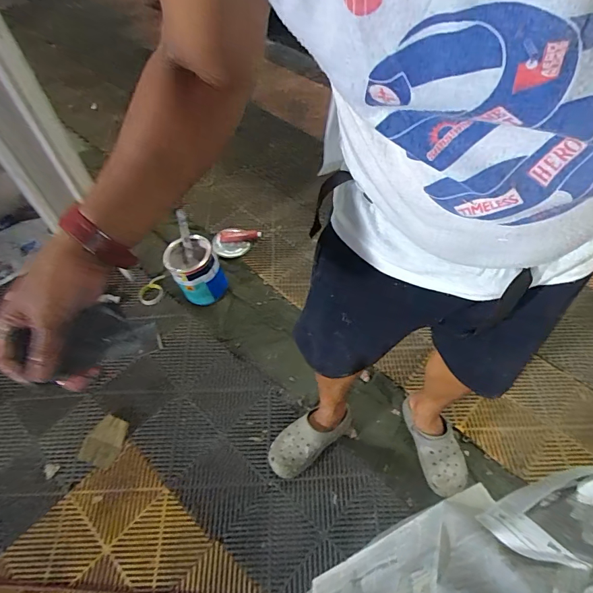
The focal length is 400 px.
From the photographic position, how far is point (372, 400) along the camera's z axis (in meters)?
1.289

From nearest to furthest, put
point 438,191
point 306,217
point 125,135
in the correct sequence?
point 438,191 → point 125,135 → point 306,217

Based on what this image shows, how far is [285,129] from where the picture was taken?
200.5cm

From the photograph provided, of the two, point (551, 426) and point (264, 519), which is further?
point (551, 426)

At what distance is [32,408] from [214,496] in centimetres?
68.6

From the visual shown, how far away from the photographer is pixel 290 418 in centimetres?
126.1

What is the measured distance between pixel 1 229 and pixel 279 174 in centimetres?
126.1

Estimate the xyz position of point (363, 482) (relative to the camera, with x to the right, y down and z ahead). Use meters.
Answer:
(0.188, 0.520, 1.116)

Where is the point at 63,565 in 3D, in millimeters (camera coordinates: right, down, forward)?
(-601, 691, 1025)

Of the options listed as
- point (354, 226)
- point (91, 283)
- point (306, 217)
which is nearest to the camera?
point (91, 283)

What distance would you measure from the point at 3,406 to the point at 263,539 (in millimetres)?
883

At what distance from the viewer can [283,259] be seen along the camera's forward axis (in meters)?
1.603

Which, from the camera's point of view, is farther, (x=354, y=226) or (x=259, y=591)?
(x=259, y=591)

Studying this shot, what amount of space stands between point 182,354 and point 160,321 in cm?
16.2

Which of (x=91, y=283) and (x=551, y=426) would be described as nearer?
(x=91, y=283)

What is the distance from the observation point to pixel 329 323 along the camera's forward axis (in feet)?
2.293

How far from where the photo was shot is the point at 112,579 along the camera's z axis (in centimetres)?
100.2

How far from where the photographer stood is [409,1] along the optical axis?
20.6cm

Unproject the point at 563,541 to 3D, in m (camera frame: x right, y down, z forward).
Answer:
(0.291, 0.267, 0.434)

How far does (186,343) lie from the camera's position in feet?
4.562

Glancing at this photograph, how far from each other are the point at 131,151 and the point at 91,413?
3.627 feet

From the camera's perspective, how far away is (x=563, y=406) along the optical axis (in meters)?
1.262

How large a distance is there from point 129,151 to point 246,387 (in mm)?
1028
